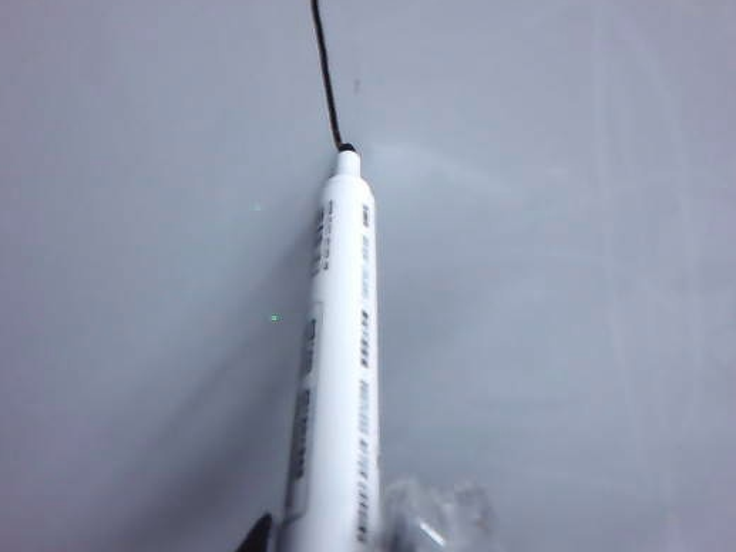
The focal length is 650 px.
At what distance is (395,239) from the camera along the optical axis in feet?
0.60

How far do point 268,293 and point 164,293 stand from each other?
0.114 feet

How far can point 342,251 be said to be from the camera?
0.14 meters

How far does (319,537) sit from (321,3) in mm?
130

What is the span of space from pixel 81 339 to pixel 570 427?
15.8 cm

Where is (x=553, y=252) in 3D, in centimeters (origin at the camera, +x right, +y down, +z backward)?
(5.0, -0.6, -17.3)

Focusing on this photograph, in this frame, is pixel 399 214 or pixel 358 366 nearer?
pixel 358 366

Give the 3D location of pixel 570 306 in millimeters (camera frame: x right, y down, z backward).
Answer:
(56, 8, -178)

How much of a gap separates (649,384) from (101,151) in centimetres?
17.3

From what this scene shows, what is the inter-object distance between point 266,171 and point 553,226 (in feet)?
0.27

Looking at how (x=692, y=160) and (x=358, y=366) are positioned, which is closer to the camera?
(x=358, y=366)

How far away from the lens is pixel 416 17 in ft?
0.53

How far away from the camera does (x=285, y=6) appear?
0.17 m

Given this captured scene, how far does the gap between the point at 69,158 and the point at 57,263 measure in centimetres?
3.5

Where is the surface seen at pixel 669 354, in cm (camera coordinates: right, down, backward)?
(8.3, 2.2, -17.5)

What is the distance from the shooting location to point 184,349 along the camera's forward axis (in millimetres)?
210

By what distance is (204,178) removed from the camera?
19.3 centimetres

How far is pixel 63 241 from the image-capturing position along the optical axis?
0.21 metres

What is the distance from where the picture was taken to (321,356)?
11.5 centimetres

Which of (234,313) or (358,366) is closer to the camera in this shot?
(358,366)

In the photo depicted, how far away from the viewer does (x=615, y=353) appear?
17.9 cm
